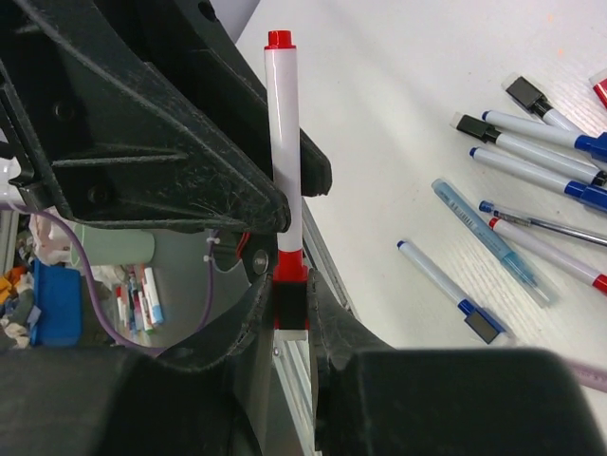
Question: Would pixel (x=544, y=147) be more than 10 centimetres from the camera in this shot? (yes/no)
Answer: yes

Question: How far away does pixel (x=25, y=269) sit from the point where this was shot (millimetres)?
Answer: 1730 millimetres

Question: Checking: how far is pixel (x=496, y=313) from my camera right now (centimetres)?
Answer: 25.7 centimetres

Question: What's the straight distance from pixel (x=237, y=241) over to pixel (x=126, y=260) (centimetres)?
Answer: 31.0 centimetres

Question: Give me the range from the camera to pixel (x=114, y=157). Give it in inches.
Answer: 4.9 inches

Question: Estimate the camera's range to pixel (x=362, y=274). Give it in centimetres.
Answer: 34.8 centimetres

